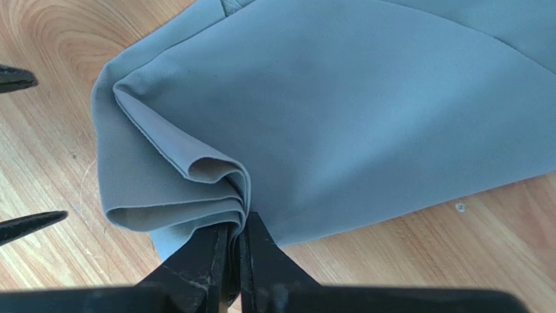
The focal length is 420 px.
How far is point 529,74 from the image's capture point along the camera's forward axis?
0.393 ft

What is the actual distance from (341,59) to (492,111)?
4.5 centimetres

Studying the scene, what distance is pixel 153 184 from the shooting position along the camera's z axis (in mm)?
120

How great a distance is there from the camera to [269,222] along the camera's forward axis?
0.146 metres

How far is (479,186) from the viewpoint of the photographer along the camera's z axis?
0.131 m

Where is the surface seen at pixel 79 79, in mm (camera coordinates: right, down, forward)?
(-80, -31, 164)

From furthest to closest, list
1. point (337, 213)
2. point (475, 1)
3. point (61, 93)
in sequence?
point (61, 93)
point (337, 213)
point (475, 1)

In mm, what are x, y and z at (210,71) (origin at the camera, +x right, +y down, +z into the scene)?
(-23, -29, 141)

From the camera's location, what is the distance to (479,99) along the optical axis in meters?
0.124

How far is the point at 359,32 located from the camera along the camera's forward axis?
5.03 inches

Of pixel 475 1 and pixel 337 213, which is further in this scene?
pixel 337 213

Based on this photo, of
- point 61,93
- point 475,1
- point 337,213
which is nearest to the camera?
point 475,1

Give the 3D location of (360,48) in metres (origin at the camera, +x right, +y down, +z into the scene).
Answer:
(0.024, -0.032, 0.129)

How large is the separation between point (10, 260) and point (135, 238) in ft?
0.280

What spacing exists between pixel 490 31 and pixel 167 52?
0.324 ft

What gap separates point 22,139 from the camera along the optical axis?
0.182 metres

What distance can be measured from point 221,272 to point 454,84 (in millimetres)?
84

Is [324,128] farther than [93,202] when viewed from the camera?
No

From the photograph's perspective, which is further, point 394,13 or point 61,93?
point 61,93

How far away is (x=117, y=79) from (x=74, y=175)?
0.055m

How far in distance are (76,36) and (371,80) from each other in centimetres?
11.3

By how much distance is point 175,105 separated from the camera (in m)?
0.148

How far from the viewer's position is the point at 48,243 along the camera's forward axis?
0.640ft
